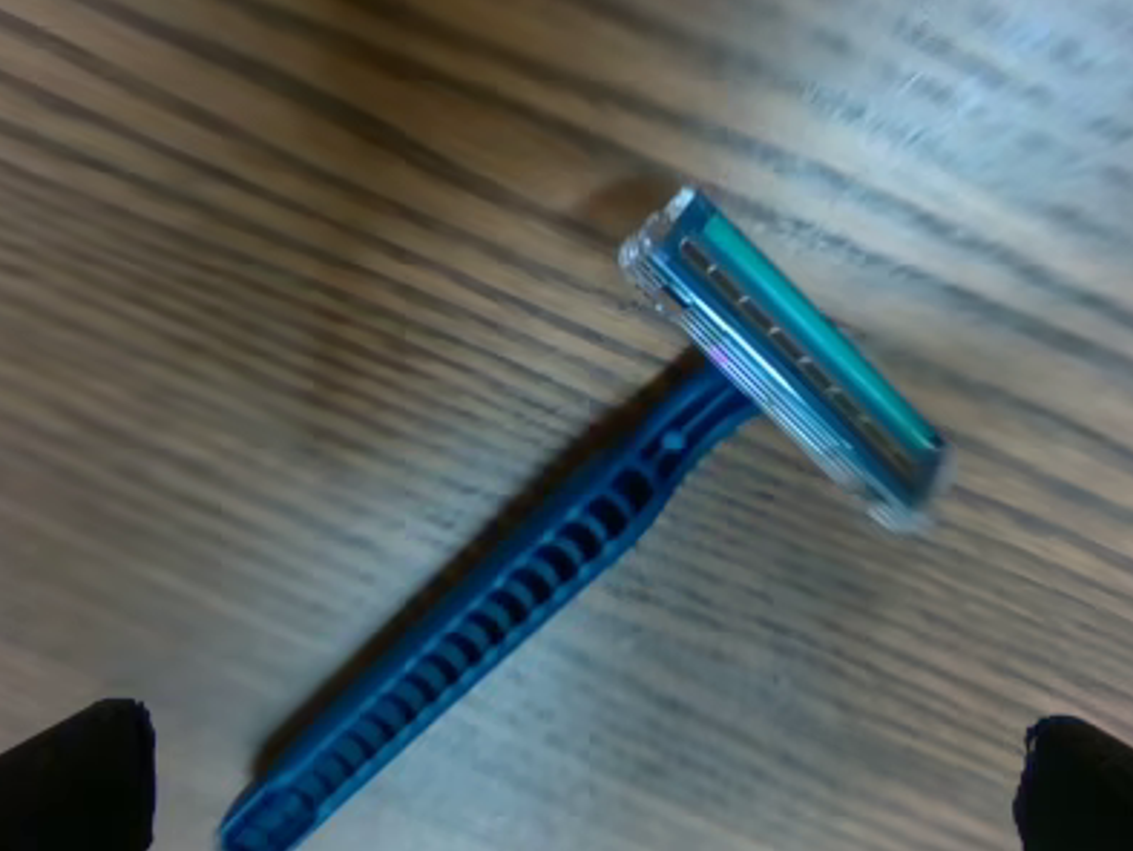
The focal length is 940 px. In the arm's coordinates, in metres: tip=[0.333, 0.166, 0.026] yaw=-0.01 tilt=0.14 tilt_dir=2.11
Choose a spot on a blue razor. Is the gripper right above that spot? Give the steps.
Blue razor: pixel (783, 369)
Going straight down, the gripper lands at: (604, 577)
Error right in the image ≈ 0.021 m
Error up in the image ≈ 0.033 m
Image right, in the arm's axes = (cos(yaw), sin(yaw)) = (cos(-0.01), sin(-0.01)) = (1.000, -0.010)
Image up, in the arm's axes = (-sin(yaw), cos(yaw)) = (0.010, 1.000)
Move = error right · image right + error up · image up = 0.021 · (1.000, -0.010) + 0.033 · (0.010, 1.000) = (0.021, 0.033) m
Goal = tip + move = (0.333, 0.166) + (0.021, 0.033) = (0.354, 0.199) m
Length of the move = √(0.021² + 0.033²) = 0.039 m
Lined up (within 0.02 m)? 0.039 ≥ 0.02, so no
